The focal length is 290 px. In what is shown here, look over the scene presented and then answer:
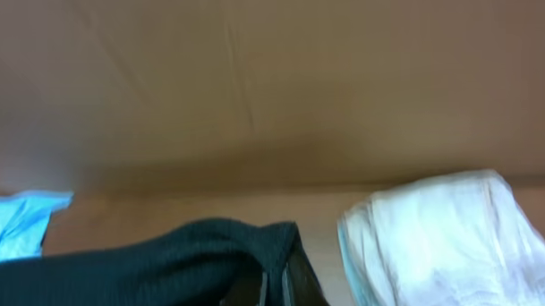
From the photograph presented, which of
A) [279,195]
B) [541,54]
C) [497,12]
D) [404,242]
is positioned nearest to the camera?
[497,12]

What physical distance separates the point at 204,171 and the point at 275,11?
14.33 inches

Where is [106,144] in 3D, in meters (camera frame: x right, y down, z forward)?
(-0.287, -0.015, 0.502)

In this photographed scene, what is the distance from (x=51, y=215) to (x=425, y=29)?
0.857 m

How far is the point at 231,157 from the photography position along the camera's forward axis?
21.00 inches

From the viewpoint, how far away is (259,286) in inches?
2.57

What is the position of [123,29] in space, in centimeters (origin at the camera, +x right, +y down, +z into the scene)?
(-16.1, -13.2, 31.2)

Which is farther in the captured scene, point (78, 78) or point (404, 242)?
point (404, 242)

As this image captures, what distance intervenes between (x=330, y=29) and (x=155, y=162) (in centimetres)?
40.1

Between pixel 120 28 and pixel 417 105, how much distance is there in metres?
0.390

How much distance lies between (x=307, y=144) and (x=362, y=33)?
0.217 meters

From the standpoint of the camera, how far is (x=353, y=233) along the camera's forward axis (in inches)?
18.87

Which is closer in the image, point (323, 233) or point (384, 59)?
point (384, 59)

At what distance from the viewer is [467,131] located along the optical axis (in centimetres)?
46.6

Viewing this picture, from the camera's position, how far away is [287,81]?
1.234 ft

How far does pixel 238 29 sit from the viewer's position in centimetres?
31.1

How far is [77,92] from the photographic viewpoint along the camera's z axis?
1.286 ft

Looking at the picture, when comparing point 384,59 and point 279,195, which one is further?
point 279,195

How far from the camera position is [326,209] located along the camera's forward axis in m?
0.600

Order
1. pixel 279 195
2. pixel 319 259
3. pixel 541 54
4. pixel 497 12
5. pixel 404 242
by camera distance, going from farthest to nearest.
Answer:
pixel 279 195 > pixel 319 259 > pixel 404 242 > pixel 541 54 > pixel 497 12

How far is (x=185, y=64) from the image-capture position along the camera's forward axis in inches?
13.85

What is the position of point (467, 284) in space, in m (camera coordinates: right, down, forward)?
(0.276, 0.186, 0.404)

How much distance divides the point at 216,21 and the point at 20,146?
0.463 m
